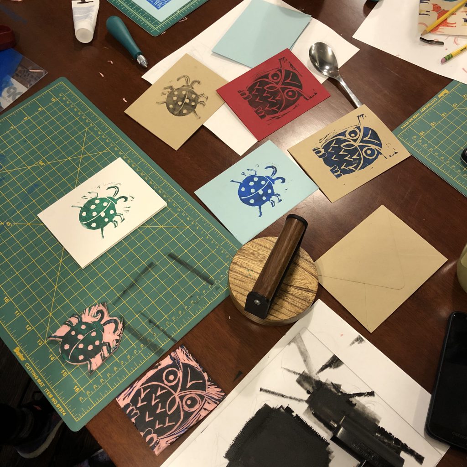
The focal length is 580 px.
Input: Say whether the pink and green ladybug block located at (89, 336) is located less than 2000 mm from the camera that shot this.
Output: Yes.
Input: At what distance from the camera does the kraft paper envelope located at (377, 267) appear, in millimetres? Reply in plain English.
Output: About 783 mm from the camera.
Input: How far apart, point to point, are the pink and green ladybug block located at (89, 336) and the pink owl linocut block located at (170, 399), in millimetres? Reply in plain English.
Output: Just about 133 mm.
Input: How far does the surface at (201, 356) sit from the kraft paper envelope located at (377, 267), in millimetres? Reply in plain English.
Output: I get 263 mm.
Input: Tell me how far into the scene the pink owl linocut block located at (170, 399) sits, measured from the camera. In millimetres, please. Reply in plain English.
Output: I'd estimate 722 mm.
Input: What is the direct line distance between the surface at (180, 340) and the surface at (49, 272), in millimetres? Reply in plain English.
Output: About 207 mm.
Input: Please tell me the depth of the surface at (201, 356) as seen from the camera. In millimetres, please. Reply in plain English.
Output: About 745 mm from the camera.
